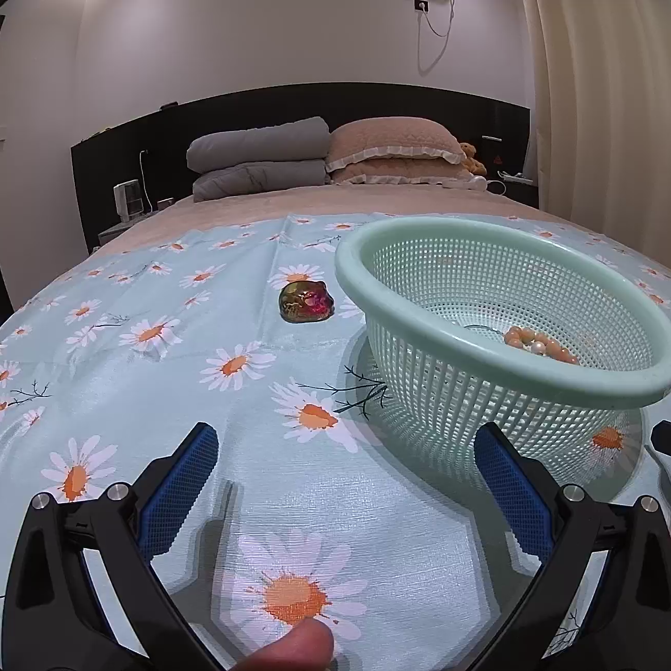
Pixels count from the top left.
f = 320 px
d(the basket at (438, 287), the small dark trinket at (303, 301))	10.9 cm
the small dark trinket grasp width	4.4 cm
far object the daisy-print cloth vs the small dark trinket	the small dark trinket
